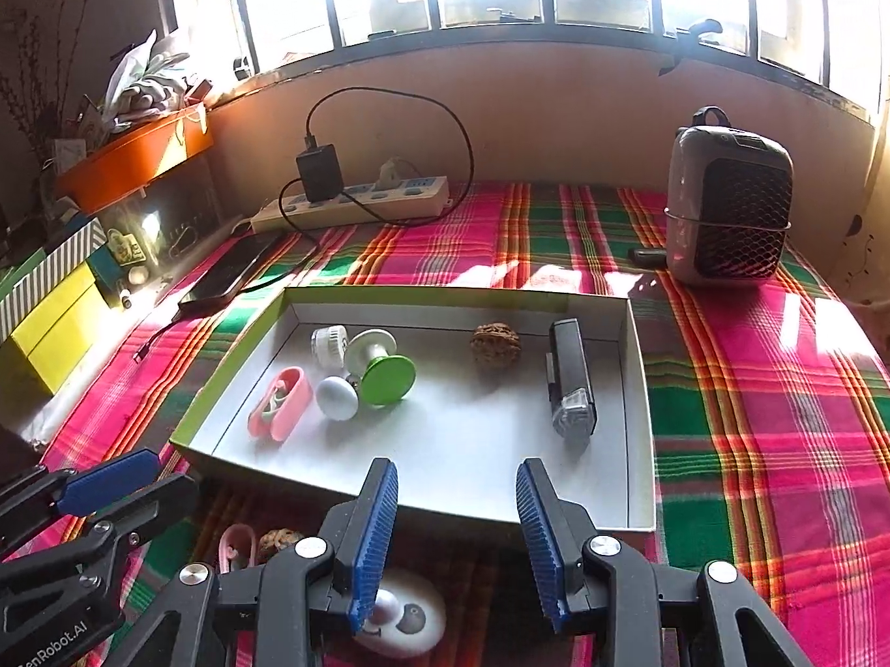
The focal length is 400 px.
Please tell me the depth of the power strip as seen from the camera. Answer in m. roughly 0.414 m
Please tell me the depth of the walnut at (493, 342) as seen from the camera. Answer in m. roughly 0.229 m
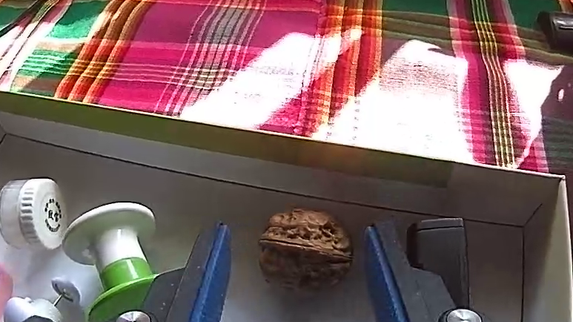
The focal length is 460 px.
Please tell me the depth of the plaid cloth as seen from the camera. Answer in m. roughly 0.237 m
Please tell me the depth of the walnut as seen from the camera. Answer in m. roughly 0.131 m
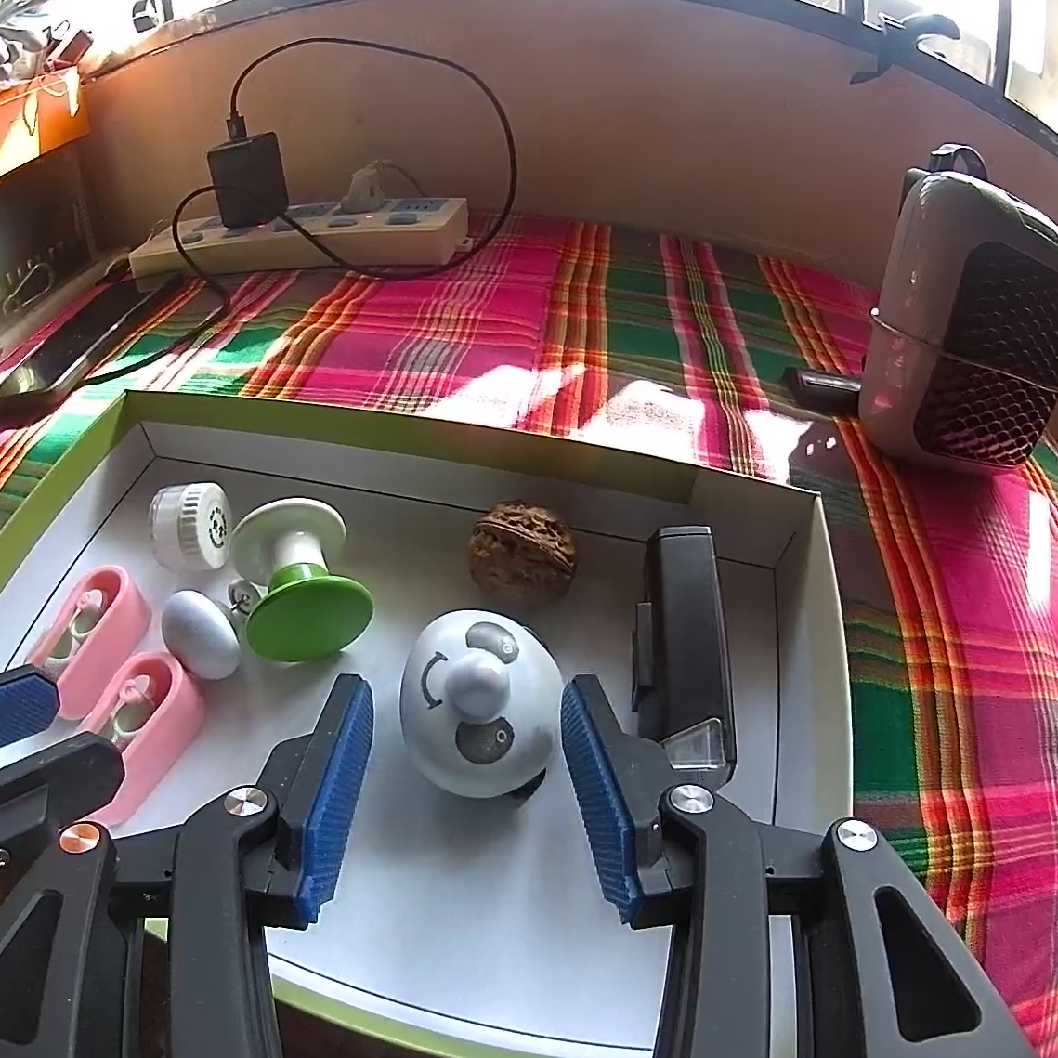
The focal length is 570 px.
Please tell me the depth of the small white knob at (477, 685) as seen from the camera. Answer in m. roughly 0.119 m
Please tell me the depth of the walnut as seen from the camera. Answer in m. roughly 0.147 m
